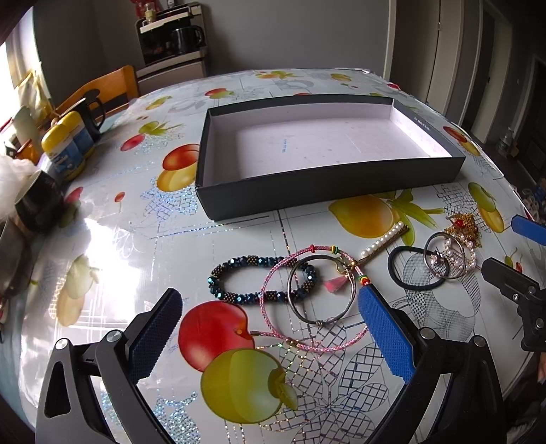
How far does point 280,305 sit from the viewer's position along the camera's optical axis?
0.455ft

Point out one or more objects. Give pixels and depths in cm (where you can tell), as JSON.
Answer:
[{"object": "shallow box", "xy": [327, 185], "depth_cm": 17.8}, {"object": "beaded bracelet", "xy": [235, 263]}, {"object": "metal bangle", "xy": [321, 288]}, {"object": "pearl hair clip", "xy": [385, 242], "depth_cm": 16.0}, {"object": "cord bracelet", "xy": [275, 333]}]

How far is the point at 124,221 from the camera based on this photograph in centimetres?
19.6

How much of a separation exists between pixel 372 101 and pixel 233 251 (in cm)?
30.7

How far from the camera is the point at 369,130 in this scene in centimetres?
27.3

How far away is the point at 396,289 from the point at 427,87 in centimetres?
259.1

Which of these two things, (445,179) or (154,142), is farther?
(154,142)

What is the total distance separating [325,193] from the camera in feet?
0.607

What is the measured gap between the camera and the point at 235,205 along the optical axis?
0.576 ft

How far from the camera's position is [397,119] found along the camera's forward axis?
284mm

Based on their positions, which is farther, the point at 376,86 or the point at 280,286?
the point at 376,86

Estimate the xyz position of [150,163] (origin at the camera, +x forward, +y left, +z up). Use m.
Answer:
(0.260, 0.168, 0.081)

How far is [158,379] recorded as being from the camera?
0.104 m

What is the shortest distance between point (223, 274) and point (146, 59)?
1489 mm

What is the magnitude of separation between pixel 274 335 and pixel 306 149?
0.657 feet

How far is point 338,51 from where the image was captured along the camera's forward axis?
111.2cm

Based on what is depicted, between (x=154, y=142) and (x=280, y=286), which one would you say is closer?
(x=280, y=286)

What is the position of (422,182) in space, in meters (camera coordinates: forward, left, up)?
(0.196, -0.165, 0.045)
